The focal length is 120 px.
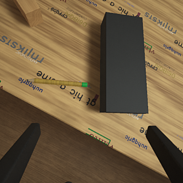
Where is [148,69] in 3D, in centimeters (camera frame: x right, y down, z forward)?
(12.0, -4.6, 26.7)

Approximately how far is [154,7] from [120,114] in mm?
266

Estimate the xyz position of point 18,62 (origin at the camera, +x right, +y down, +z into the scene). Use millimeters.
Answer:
(-132, -52, 219)

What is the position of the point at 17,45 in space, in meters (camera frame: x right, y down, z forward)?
(-0.137, -0.086, 0.224)

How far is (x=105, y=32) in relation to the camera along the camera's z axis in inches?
8.71

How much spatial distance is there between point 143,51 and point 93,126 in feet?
0.533

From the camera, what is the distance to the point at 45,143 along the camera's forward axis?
2.904 feet

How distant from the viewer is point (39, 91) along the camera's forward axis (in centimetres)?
21.7

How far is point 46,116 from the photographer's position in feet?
3.015

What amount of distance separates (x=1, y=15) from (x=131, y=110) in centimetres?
29.5

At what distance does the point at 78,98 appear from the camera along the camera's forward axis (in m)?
0.228

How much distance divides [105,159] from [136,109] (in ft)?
2.919

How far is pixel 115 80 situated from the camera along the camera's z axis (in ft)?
0.678

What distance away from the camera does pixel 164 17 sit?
30.2cm

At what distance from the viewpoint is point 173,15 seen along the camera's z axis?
0.308 meters

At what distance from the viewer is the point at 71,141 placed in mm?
922

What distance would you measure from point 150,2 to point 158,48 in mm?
118

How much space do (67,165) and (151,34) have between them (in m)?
0.949
